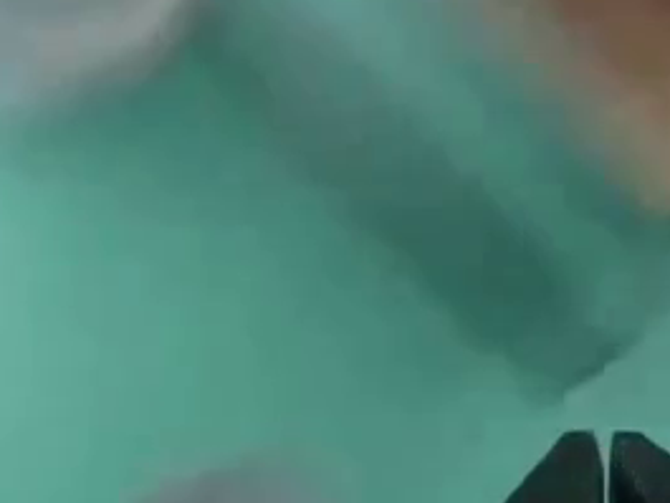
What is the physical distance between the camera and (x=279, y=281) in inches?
12.04

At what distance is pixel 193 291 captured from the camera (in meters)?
0.306

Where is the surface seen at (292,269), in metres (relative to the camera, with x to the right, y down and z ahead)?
(-0.014, 0.007, 0.307)

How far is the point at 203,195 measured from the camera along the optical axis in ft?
1.052

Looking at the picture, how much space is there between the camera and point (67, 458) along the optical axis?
0.286m

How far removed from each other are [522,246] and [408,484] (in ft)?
0.323

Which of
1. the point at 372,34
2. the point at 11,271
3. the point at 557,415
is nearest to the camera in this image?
the point at 557,415

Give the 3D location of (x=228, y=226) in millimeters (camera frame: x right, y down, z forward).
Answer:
(-36, -9, 315)

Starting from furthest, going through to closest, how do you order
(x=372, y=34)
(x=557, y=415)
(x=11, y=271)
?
(x=372, y=34), (x=11, y=271), (x=557, y=415)

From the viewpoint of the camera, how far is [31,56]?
1.106 feet

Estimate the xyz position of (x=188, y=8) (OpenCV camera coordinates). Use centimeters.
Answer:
(-5.2, -9.0, 33.6)

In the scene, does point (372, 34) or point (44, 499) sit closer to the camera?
point (44, 499)

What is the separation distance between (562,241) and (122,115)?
0.171 metres

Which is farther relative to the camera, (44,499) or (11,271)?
(11,271)

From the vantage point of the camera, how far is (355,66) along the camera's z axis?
1.110 ft

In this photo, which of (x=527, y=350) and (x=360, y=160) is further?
(x=360, y=160)

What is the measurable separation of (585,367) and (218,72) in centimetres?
17.9

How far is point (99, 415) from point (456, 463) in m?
0.119

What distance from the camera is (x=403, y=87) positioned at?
0.334 meters

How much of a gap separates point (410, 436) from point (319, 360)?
0.042 m

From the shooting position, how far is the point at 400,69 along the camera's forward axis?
337mm

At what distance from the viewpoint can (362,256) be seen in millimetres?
307

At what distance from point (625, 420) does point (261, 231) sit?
149mm
